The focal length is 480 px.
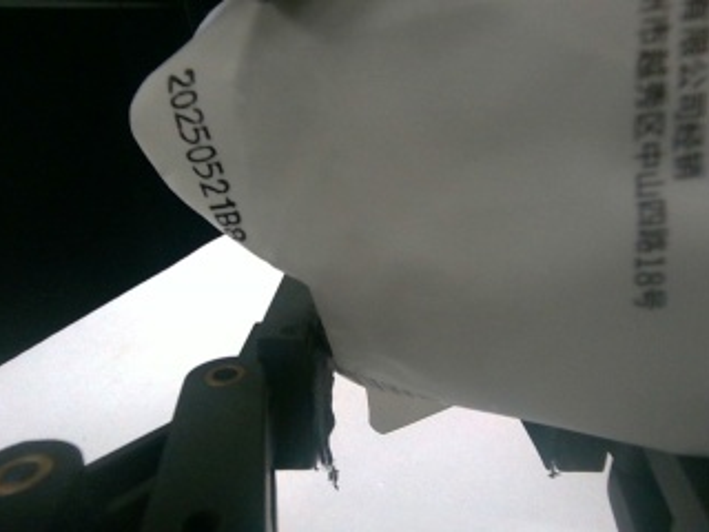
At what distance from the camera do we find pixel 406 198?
63 millimetres

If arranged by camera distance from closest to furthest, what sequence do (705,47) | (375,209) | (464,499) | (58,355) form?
(705,47)
(375,209)
(464,499)
(58,355)

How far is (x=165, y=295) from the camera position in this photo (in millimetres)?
435

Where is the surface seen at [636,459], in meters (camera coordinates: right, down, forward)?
(0.038, 0.026, 0.063)

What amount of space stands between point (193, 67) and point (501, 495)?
0.630 ft

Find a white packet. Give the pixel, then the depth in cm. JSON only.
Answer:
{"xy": [528, 200], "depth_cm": 5.4}

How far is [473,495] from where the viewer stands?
19.7cm

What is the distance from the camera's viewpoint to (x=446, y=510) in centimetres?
19.2

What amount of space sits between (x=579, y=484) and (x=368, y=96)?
0.20m

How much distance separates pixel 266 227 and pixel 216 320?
0.32 meters

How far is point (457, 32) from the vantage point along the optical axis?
56 millimetres

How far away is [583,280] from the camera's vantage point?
5.3cm

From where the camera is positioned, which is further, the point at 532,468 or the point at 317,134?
the point at 532,468

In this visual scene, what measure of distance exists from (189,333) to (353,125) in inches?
13.15

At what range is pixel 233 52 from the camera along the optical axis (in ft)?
0.23

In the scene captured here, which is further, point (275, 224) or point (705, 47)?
point (275, 224)

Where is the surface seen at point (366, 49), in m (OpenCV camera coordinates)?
(0.002, -0.028, 0.062)

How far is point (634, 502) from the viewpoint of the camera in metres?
0.06
